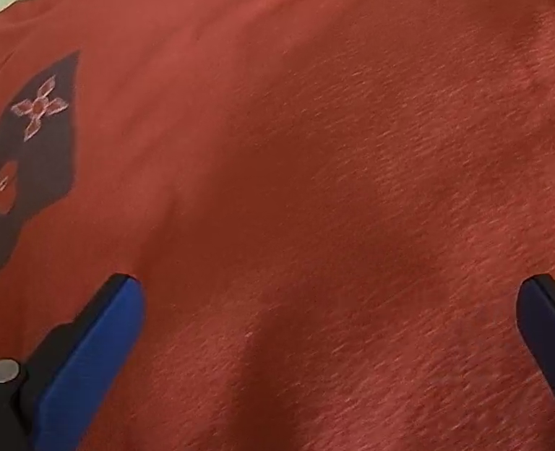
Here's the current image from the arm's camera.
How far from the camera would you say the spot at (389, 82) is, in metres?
Roughly 0.179 m.

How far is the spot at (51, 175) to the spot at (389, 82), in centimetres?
Roughly 19.0 cm.

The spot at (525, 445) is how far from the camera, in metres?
Roughly 0.098 m.

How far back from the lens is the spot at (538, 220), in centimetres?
Roughly 12.2 cm.

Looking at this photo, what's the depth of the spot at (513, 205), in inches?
Roughly 5.0 in.

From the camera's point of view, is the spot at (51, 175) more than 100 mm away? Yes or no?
Yes.

